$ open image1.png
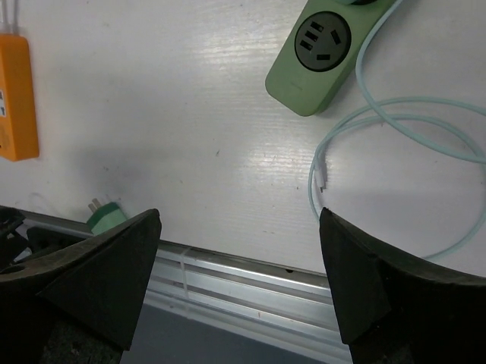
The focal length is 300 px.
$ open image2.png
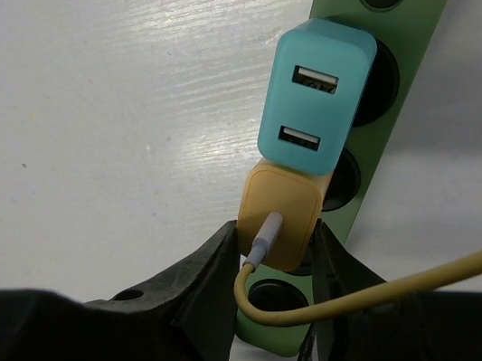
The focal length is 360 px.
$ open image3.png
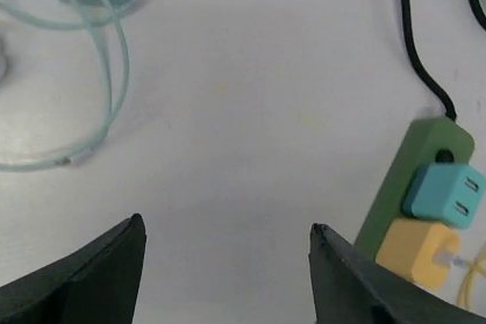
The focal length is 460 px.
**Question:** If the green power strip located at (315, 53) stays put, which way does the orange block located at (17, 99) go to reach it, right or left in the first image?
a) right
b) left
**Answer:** a

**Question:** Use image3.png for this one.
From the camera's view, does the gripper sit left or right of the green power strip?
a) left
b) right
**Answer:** a

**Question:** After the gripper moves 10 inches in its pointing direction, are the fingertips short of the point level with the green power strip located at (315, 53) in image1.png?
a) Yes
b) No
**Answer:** b

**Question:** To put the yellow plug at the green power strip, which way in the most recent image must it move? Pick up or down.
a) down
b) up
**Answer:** b

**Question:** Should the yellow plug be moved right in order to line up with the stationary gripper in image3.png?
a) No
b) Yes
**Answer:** a

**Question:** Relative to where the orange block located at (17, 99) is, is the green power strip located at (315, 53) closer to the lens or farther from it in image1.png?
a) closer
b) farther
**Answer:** a

